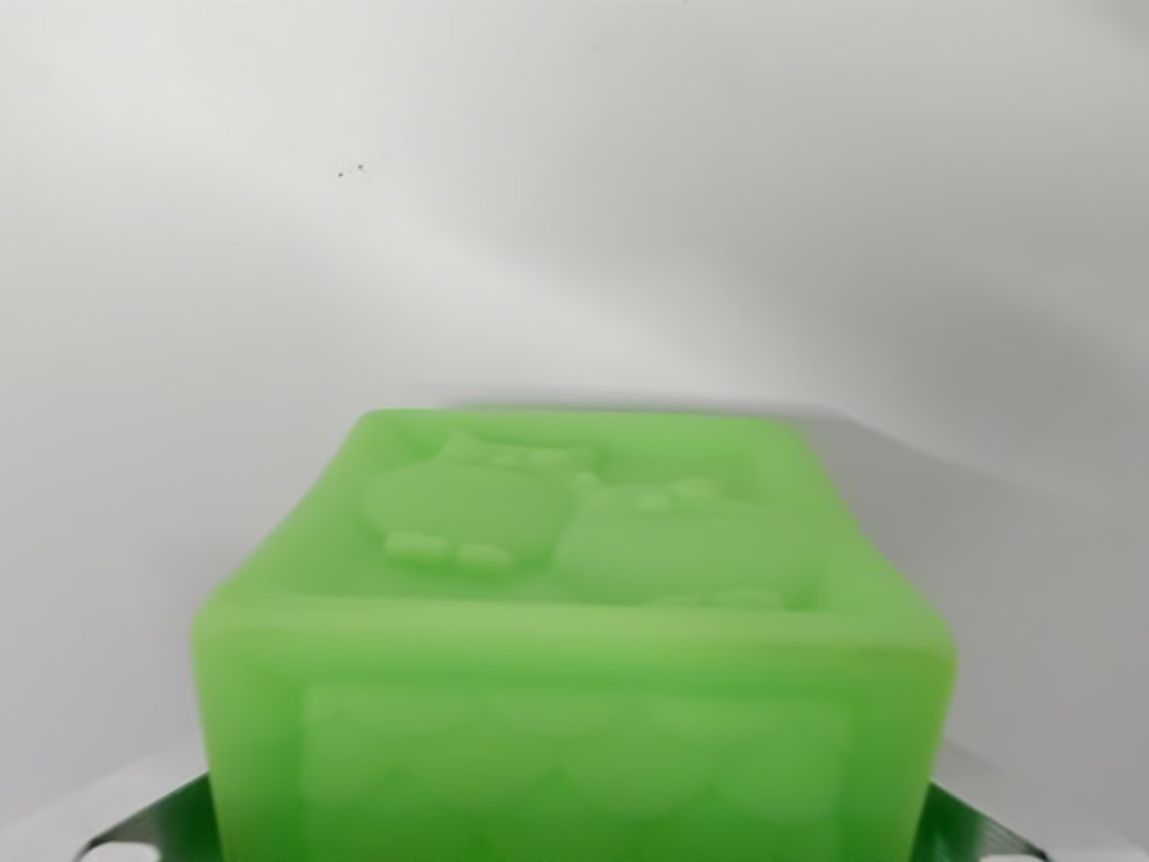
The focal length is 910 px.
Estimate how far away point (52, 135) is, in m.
0.115
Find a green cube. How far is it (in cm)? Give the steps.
Location: (528, 636)
Edge pixels: (194, 635), (948, 635)
Size in the image = 948 - 194 = 754 px
Physical size ≈ 6.0 cm
Distance = focal length × physical size / size in the image = 910 × 6.0 / 754 = 7.2 cm
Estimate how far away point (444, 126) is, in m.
0.114
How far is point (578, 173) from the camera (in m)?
0.116
